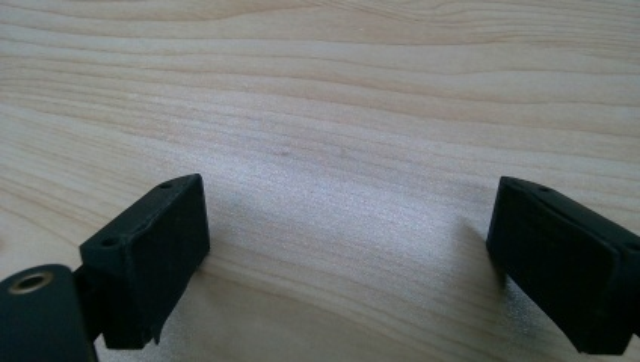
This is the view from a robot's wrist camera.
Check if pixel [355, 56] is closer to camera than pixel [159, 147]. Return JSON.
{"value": false}
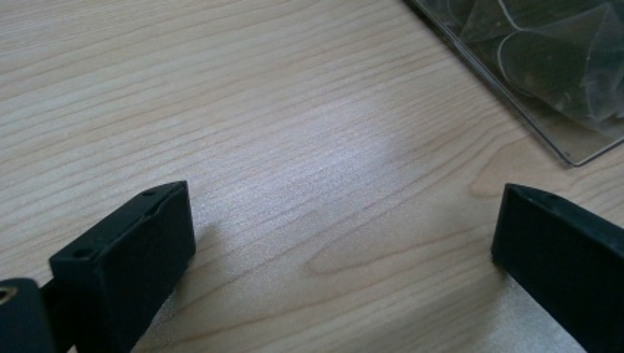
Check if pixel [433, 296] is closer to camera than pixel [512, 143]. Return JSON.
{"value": true}
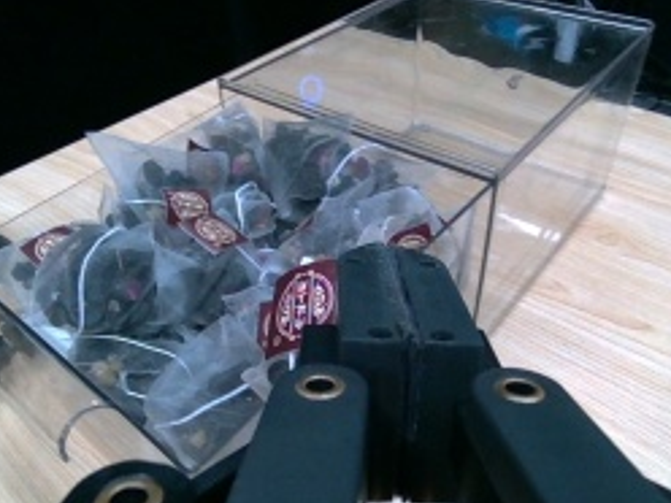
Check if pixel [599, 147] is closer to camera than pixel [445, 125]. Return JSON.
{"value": true}
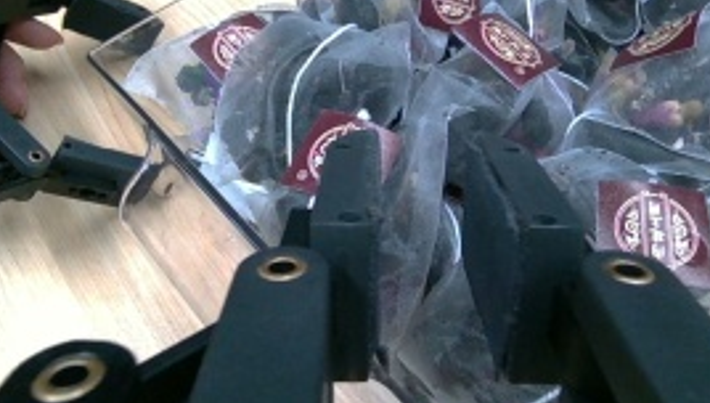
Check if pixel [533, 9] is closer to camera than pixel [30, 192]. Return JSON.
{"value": true}
